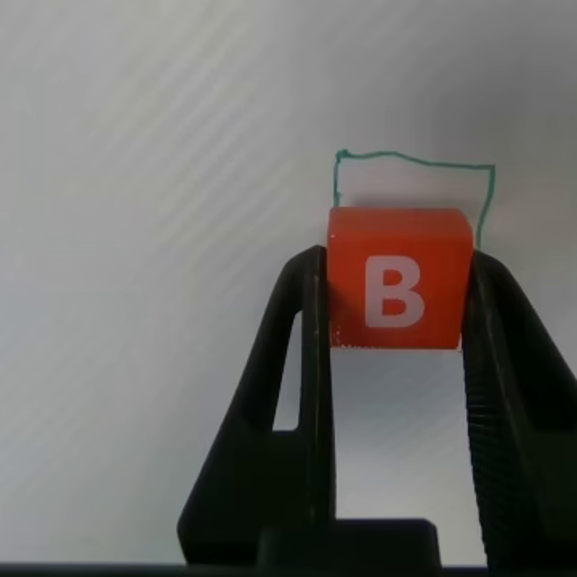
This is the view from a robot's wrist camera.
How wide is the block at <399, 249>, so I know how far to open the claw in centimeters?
3.0cm
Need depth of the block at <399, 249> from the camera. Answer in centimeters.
10.9cm
